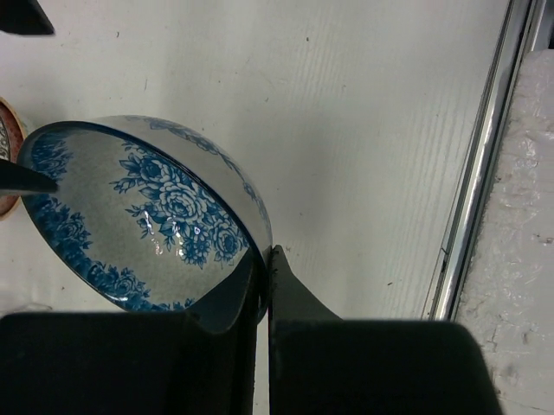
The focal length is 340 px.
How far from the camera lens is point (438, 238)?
25.2 cm

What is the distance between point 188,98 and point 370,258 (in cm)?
20.4

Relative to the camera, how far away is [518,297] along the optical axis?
9.31 inches

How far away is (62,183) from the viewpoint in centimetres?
15.1

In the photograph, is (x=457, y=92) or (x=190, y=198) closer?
(x=190, y=198)

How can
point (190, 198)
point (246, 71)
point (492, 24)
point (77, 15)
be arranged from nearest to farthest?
point (190, 198) < point (492, 24) < point (246, 71) < point (77, 15)

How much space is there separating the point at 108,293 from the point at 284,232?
0.143 metres

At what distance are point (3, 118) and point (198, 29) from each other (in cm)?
17.6

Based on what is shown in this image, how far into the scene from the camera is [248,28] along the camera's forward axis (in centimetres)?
27.0

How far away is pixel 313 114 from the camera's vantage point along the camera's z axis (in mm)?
265

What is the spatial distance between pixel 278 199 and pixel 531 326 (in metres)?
0.207

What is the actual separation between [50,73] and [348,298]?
0.350 metres

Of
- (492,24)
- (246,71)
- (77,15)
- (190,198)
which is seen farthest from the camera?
(77,15)

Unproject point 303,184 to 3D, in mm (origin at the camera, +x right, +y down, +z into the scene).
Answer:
(17, -21, 274)

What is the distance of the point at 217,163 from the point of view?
0.394 ft

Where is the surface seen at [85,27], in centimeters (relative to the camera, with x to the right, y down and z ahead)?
(-18.2, -16.9, 30.8)

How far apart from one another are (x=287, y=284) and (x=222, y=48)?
247 mm

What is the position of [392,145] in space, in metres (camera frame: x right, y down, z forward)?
(0.082, -0.048, 0.253)

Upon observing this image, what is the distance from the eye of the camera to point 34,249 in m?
0.356

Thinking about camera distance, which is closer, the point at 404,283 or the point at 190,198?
the point at 190,198

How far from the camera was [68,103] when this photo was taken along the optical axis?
32.3 cm

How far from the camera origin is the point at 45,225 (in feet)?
0.516

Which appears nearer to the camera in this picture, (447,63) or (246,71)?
(447,63)
